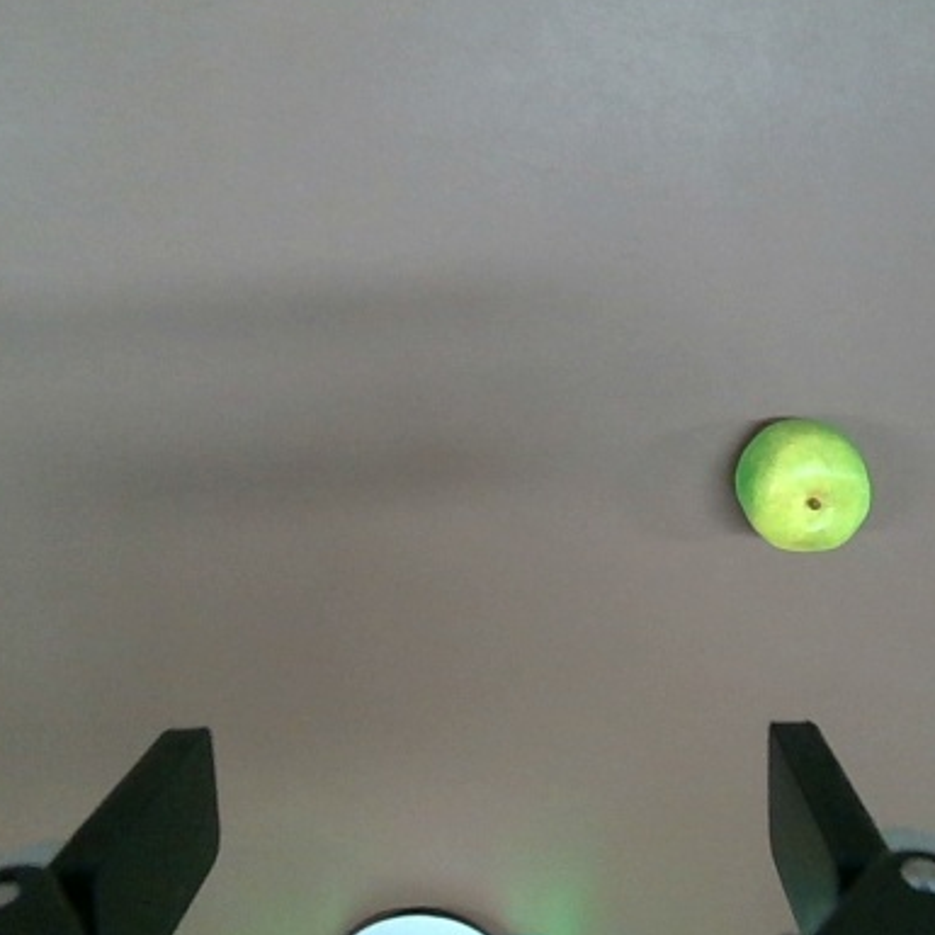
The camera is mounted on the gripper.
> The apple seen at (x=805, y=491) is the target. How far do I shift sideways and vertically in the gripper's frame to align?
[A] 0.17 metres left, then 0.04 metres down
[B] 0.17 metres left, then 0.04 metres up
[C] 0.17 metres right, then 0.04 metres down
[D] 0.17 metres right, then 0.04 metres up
C
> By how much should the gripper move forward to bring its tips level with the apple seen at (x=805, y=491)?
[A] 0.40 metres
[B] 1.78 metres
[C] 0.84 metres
A
